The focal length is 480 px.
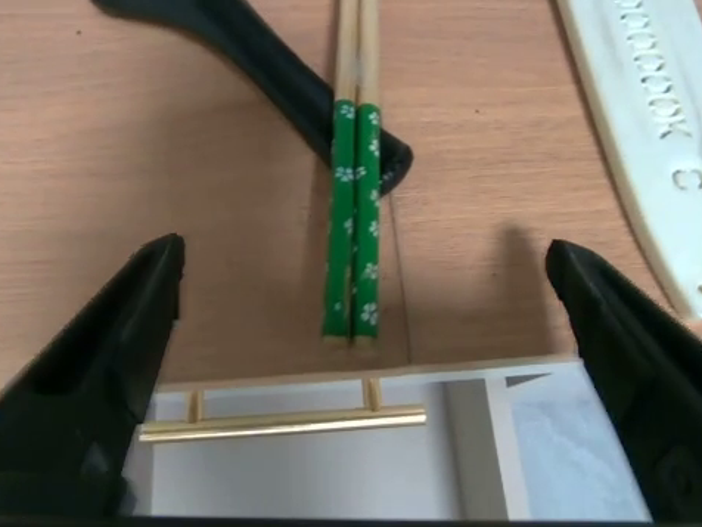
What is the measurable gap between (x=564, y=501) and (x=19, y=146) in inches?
37.83

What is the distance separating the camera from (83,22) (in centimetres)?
19.4

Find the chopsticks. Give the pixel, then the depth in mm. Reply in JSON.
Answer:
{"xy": [354, 205], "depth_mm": 156}

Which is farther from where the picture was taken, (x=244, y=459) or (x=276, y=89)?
(x=244, y=459)

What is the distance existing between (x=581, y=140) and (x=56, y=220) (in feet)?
0.629

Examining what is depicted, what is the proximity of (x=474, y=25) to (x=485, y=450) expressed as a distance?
356 millimetres

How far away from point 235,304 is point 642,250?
13.9 cm

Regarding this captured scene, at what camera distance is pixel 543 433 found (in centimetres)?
87.4

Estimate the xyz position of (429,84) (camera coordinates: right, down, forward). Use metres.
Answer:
(0.031, -0.071, 0.192)

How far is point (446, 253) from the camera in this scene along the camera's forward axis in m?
0.165

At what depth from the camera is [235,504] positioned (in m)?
0.491

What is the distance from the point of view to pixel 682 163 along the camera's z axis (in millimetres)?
174

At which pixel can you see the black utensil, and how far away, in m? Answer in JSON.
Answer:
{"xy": [254, 58], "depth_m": 0.172}

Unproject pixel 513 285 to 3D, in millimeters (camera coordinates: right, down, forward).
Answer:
(54, 7, 163)

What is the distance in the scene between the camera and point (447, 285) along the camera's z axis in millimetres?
162

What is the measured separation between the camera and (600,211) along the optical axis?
174 mm

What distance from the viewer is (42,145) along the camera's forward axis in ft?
0.568

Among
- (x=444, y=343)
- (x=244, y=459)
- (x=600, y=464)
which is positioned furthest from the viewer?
(x=600, y=464)

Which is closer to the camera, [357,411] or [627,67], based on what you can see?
[627,67]

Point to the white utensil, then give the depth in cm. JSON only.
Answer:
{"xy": [661, 146], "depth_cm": 17.5}
